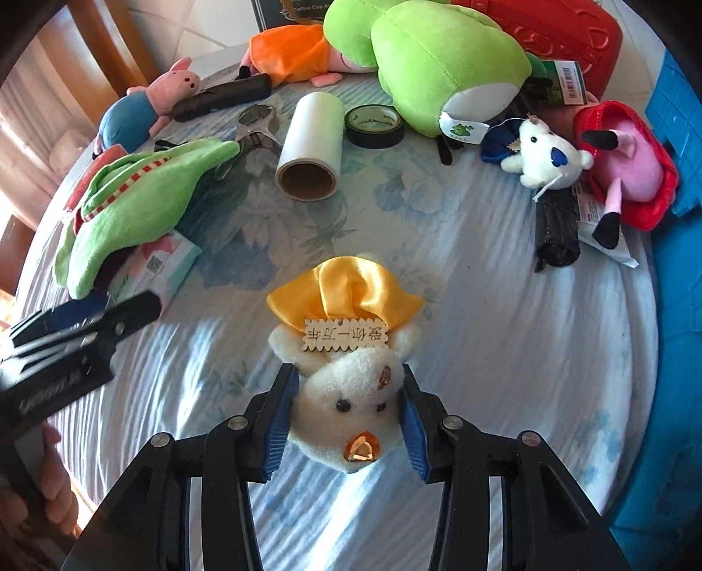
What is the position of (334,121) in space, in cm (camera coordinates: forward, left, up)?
(17.7, 0.9, 13.8)

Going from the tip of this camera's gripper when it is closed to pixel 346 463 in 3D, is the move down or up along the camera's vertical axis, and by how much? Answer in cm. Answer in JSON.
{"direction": "down", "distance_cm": 2.4}

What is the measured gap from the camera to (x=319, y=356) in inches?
4.29

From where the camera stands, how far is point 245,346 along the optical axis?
0.527 feet

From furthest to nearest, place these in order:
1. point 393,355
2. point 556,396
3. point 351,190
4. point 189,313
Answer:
1. point 351,190
2. point 189,313
3. point 556,396
4. point 393,355

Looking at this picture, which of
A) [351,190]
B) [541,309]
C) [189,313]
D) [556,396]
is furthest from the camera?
[351,190]

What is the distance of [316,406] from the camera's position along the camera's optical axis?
0.306ft

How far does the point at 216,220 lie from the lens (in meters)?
0.198

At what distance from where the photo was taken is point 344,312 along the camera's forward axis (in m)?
0.114

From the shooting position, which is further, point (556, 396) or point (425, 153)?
point (425, 153)

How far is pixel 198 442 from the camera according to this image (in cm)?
6.7

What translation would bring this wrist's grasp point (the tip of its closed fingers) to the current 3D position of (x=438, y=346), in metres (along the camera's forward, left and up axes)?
(0.020, -0.053, 0.009)

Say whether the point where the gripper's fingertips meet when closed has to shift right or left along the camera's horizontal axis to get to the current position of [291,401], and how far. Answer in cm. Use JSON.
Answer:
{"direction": "left", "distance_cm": 2.2}

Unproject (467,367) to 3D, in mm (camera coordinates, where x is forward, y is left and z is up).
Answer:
(144, -71, -40)

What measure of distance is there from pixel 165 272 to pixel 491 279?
0.224 metres

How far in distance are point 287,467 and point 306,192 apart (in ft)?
0.608

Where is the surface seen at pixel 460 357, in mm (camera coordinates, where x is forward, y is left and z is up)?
(146, -67, -34)

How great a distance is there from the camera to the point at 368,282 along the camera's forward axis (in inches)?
4.51

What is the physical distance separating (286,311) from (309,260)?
67 mm

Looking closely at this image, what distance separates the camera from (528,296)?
6.03 inches

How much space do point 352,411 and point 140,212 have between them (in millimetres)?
173

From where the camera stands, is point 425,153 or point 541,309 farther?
point 425,153

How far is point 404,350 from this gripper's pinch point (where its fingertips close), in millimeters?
34

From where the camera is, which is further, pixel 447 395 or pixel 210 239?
pixel 210 239

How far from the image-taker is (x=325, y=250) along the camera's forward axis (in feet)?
0.583

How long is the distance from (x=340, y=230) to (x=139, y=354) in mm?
185

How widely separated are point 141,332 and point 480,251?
265 millimetres
